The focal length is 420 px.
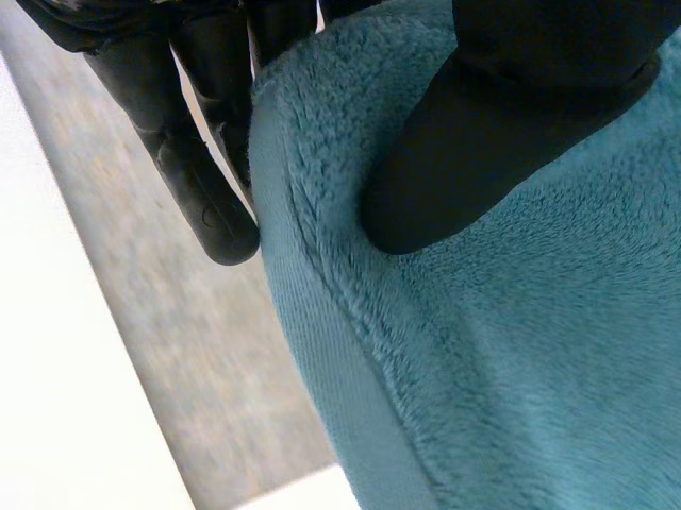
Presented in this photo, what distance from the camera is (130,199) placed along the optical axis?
0.614m

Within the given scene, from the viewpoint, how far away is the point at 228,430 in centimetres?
63.0

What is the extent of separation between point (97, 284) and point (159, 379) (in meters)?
0.167

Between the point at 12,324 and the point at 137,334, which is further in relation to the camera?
the point at 137,334

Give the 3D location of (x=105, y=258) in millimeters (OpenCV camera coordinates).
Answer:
(-349, 0, 614)

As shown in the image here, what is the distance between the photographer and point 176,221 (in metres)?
0.619

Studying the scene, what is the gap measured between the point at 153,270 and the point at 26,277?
153mm

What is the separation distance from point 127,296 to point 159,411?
0.179 meters

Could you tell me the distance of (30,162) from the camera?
58.6cm

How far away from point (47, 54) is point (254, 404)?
59.9cm

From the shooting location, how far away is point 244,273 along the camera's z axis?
2.056 feet

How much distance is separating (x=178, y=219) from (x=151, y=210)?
0.041 metres

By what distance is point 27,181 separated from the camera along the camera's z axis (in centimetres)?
57.6

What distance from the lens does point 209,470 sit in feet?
2.065

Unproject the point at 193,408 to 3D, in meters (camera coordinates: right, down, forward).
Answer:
(-0.224, 0.227, 0.626)

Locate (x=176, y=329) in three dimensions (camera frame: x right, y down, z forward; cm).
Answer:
(-24.7, 10.7, 62.2)

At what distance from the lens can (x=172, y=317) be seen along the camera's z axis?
0.622 m

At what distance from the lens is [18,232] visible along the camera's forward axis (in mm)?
544

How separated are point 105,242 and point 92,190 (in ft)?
0.260

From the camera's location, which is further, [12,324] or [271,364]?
[271,364]
